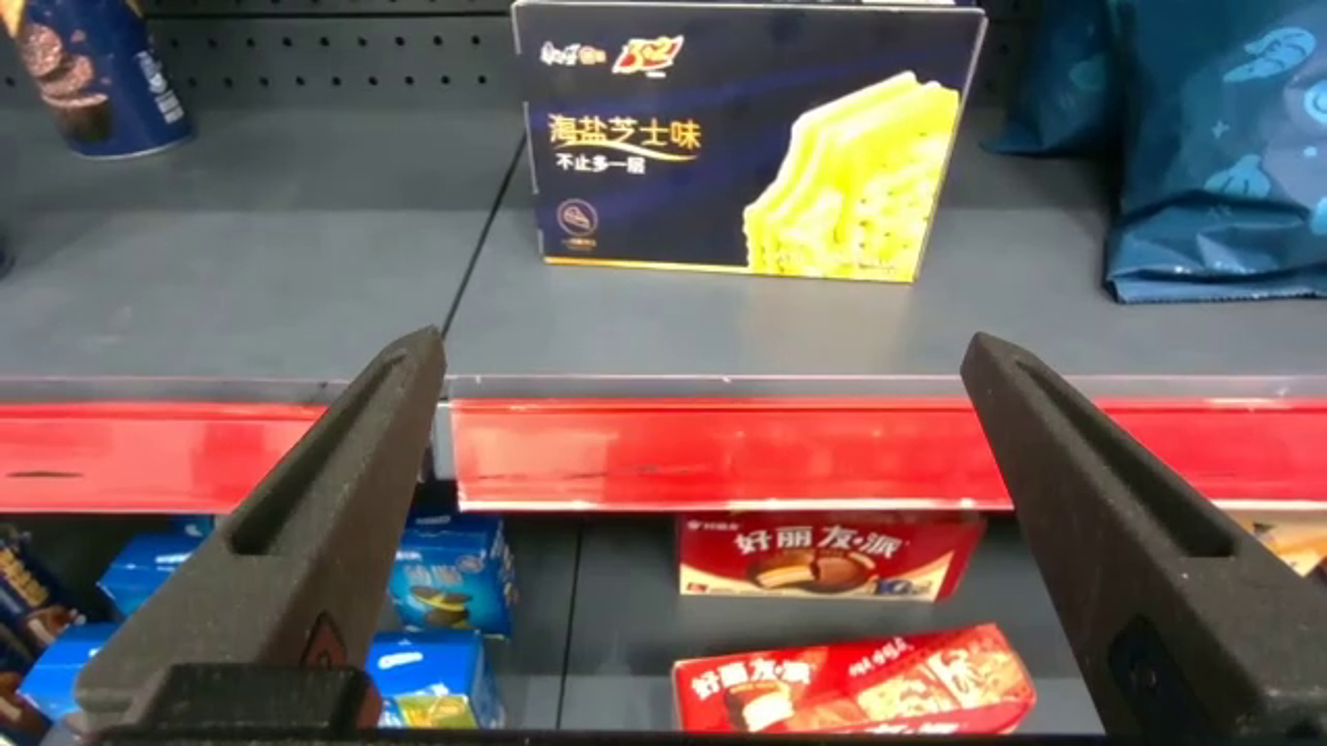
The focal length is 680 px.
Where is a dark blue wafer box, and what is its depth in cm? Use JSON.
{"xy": [749, 144], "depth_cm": 27.2}
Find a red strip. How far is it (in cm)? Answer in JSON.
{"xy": [724, 448], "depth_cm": 25.5}
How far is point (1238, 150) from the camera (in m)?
0.271
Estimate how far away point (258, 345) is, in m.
0.265
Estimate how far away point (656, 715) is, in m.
0.578
